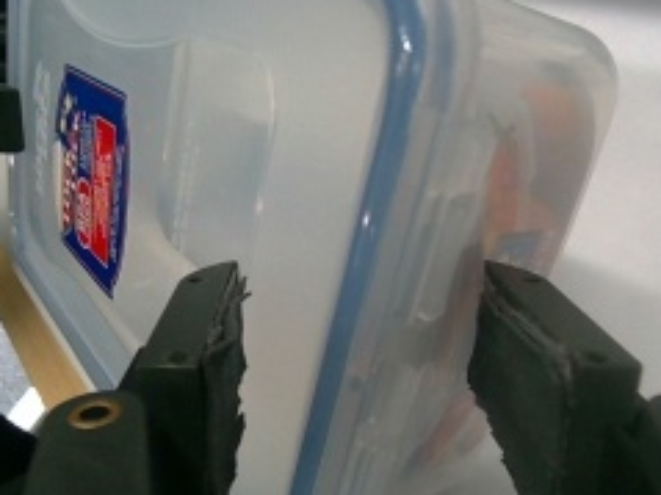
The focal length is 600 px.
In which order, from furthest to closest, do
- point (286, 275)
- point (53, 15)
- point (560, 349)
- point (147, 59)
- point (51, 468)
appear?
point (53, 15), point (147, 59), point (286, 275), point (560, 349), point (51, 468)

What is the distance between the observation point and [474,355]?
3.99 inches

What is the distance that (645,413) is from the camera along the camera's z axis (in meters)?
0.07

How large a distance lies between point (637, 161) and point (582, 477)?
0.433ft

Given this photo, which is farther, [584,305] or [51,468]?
[584,305]

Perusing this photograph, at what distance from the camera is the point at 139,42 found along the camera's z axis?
0.531 ft

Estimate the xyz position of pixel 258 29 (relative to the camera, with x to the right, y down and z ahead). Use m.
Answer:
(-0.013, -0.038, 0.107)

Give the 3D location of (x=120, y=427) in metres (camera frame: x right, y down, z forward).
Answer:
(-0.022, 0.019, 0.061)

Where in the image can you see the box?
[302, 222]

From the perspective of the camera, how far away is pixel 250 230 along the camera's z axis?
0.12m

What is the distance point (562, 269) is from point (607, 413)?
10.8 cm

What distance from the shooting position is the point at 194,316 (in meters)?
0.08

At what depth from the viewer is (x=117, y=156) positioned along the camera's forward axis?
0.583 feet

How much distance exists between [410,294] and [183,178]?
0.265 ft

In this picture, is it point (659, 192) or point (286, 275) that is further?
point (659, 192)

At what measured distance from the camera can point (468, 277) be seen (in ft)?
0.33

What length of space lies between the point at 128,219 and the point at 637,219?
14.6 cm

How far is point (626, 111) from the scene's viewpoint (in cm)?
19.0
